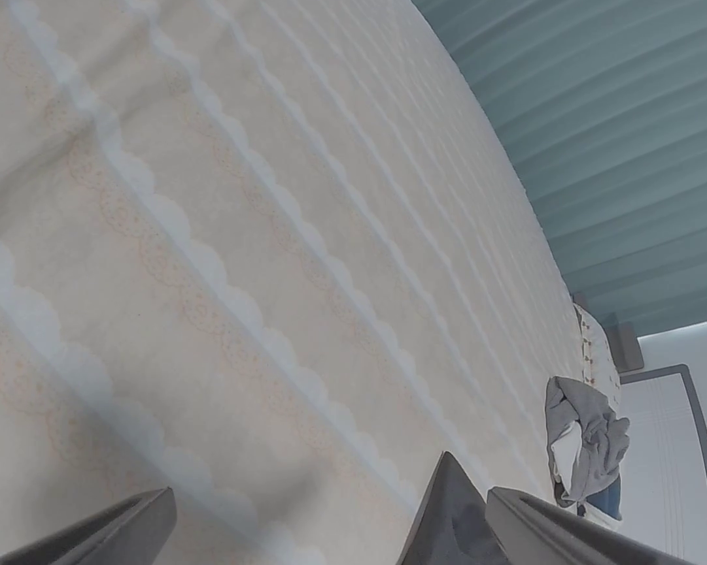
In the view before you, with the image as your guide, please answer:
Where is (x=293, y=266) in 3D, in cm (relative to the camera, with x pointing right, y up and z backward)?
(-3.6, 1.0, -20.2)

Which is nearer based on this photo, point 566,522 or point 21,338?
point 566,522

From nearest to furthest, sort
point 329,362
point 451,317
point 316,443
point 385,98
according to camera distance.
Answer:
point 316,443, point 329,362, point 451,317, point 385,98

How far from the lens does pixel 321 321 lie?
20.4cm

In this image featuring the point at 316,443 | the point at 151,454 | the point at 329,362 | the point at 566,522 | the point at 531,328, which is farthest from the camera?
the point at 531,328

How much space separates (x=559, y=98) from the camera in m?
1.238

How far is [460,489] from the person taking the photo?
0.810 feet

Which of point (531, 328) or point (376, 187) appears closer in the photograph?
point (376, 187)

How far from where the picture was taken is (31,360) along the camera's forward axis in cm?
8.7

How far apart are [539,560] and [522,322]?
0.568 meters

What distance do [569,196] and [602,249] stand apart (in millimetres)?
310

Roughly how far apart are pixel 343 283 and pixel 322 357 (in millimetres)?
58

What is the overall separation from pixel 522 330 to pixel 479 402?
262 millimetres

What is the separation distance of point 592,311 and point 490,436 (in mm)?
1709

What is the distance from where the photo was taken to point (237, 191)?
18.8cm

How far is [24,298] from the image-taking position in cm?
9.2

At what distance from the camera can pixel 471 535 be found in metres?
0.234

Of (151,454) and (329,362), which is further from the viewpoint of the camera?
(329,362)

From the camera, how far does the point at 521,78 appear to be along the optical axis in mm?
1265

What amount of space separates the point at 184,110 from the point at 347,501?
0.815 feet

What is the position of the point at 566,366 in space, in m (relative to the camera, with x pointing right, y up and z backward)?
(0.574, -0.209, -0.812)

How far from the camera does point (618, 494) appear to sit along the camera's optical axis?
0.599 meters

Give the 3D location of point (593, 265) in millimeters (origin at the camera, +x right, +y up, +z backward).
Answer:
(1184, 114, -1504)
